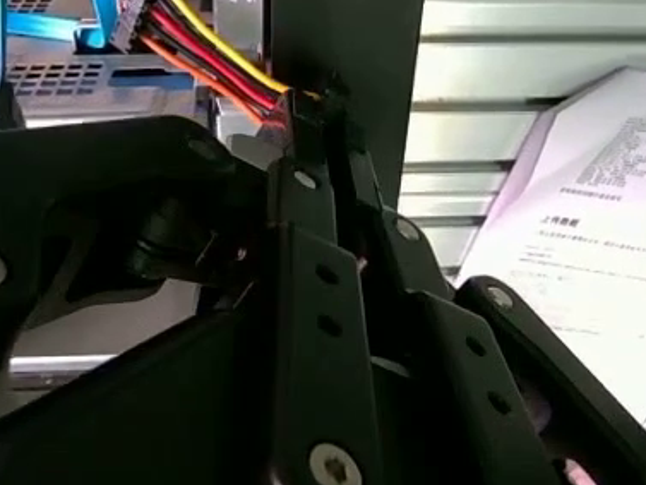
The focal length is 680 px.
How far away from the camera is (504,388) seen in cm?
9.3

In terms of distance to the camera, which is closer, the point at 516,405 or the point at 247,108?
the point at 516,405

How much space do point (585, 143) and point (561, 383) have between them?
0.319 m

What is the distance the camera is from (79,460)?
0.063 metres

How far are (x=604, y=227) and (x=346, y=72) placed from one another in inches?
12.97

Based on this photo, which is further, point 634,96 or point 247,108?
point 634,96

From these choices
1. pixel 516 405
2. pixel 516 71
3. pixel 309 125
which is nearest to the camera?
pixel 516 405

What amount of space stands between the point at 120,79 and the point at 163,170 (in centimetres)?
12.8

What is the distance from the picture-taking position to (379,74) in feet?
0.546

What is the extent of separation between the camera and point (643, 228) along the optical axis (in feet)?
1.478

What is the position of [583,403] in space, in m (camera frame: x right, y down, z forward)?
(0.038, 0.024, 0.106)

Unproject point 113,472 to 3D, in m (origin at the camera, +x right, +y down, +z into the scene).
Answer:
(-0.020, 0.022, 0.064)

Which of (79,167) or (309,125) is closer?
(79,167)

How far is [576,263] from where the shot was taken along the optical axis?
46.3cm

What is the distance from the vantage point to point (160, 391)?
7.5 cm

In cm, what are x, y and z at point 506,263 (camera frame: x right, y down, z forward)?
(11.8, 1.2, 45.5)

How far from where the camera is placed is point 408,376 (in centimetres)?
9.8

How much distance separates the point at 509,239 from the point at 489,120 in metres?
0.088

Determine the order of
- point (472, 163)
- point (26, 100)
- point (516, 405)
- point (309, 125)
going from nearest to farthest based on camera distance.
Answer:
point (516, 405) → point (309, 125) → point (26, 100) → point (472, 163)

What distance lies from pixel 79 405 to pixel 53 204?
30 millimetres

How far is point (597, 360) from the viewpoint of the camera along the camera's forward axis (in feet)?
1.739

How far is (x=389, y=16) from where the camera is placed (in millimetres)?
157

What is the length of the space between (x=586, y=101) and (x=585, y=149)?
0.107 ft
